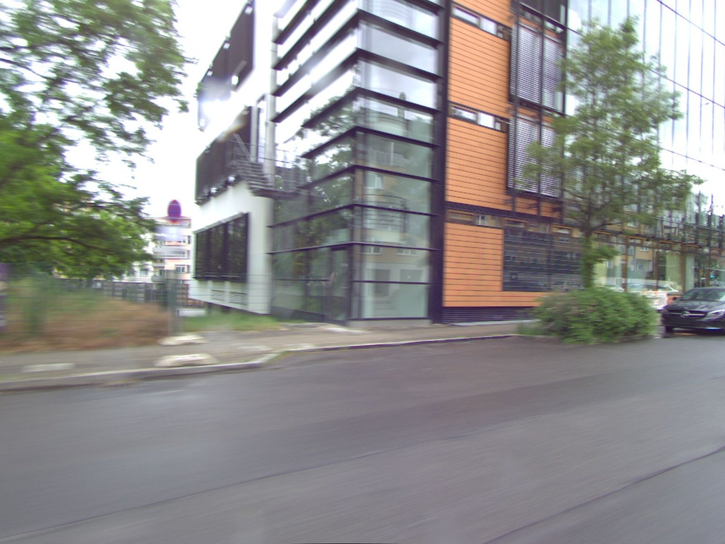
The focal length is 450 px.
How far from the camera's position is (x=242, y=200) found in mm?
20982

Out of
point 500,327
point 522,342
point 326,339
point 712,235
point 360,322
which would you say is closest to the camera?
point 326,339

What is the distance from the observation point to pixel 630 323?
12897 mm

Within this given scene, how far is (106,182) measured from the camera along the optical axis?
19100 millimetres

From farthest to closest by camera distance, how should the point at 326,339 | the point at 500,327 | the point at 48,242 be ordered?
the point at 48,242 → the point at 500,327 → the point at 326,339

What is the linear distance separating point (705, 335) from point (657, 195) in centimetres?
423

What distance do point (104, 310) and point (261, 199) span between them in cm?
927

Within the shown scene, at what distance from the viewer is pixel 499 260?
633 inches

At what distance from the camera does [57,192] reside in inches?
710

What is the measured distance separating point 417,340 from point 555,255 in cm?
963

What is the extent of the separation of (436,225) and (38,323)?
1096cm

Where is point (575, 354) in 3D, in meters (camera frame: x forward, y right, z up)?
(9.62, 4.53, -1.68)

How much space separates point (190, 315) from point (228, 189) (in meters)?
11.9

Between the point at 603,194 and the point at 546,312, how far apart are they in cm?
342

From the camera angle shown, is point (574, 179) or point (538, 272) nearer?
point (574, 179)

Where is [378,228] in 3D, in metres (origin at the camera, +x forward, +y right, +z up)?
(13.64, 0.49, 1.26)

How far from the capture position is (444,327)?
43.4 ft

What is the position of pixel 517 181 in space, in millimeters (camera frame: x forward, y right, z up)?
(12933, 4429, 2502)

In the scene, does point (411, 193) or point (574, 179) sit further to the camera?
point (411, 193)

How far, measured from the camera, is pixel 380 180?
16.7 m

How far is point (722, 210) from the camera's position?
82.5ft

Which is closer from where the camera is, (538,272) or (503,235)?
(503,235)

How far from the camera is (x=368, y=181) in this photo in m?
14.7
